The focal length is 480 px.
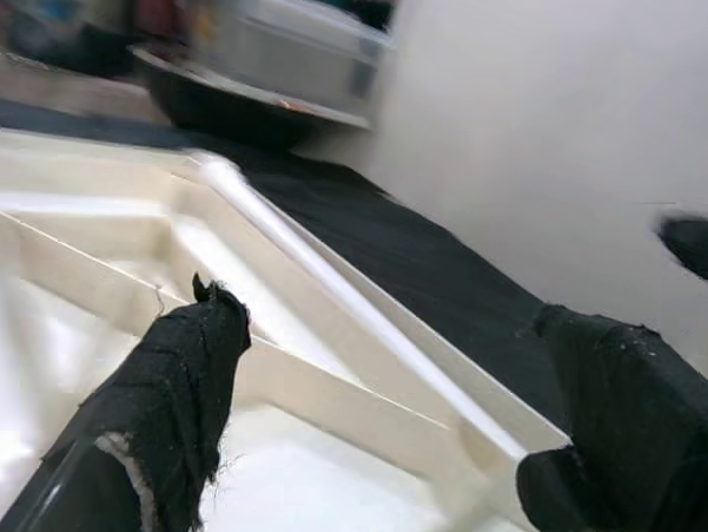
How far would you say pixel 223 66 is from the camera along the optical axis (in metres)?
0.741

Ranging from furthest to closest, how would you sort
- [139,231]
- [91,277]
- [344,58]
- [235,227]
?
1. [344,58]
2. [235,227]
3. [139,231]
4. [91,277]

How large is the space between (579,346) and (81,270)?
10.78 inches

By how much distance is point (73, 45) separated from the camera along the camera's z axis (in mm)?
918

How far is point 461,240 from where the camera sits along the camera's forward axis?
70.0 cm

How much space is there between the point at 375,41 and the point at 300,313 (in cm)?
60.0

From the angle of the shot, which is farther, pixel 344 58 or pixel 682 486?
pixel 344 58

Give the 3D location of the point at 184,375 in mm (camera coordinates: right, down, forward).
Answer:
(-24, 16, 71)

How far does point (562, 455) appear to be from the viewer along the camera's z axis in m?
0.090

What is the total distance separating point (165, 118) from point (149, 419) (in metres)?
0.918

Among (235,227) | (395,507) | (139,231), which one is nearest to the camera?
(395,507)

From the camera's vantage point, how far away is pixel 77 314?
0.263m

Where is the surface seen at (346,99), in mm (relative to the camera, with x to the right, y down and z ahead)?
(-10, -283, 822)

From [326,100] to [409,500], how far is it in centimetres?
70.2

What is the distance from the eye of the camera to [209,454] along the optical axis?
79 mm

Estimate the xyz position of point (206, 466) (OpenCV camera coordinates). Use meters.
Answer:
(-0.023, 0.032, 0.078)

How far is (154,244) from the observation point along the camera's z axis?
345mm

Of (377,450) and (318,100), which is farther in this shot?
(318,100)

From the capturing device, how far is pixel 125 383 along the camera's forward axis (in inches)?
2.61

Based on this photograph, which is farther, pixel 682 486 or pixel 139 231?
pixel 139 231

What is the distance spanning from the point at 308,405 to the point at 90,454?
0.194 m

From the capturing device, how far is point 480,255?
2.194 feet
